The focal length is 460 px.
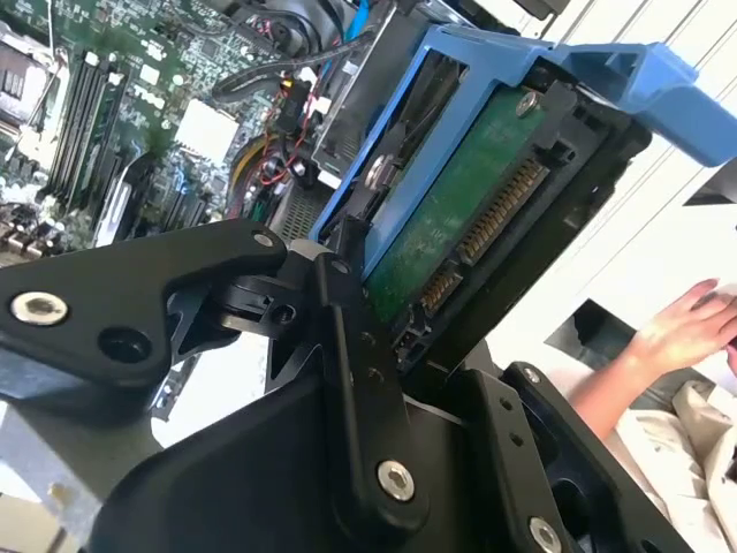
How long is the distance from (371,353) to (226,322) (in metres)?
0.039

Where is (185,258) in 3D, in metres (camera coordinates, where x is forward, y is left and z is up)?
(0.089, 0.035, 0.003)

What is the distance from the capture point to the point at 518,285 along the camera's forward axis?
99mm

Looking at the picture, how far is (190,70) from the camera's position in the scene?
38.3 centimetres

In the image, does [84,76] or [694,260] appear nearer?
[84,76]

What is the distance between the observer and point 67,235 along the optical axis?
454 mm

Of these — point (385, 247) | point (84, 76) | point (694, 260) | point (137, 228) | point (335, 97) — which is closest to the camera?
point (385, 247)

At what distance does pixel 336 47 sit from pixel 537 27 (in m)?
0.113

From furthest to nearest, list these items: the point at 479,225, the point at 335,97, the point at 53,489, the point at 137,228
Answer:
the point at 137,228 → the point at 335,97 → the point at 479,225 → the point at 53,489

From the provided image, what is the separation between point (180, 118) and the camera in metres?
0.402

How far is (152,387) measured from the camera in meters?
0.065

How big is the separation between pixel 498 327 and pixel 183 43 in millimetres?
437

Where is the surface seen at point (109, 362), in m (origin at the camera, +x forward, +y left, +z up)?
(0.063, 0.035, -0.012)

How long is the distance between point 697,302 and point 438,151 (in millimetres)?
706

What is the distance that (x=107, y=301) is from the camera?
71 mm

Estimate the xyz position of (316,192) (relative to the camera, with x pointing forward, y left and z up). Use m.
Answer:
(0.408, 0.045, 0.072)

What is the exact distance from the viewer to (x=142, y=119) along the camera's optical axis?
40.2 centimetres

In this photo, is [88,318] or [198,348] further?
[198,348]

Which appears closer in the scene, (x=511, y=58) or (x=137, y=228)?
(x=511, y=58)

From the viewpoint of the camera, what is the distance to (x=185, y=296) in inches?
3.62

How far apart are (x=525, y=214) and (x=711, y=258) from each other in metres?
0.681

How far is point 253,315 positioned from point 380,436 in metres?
0.049

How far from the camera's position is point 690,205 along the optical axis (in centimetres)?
55.5
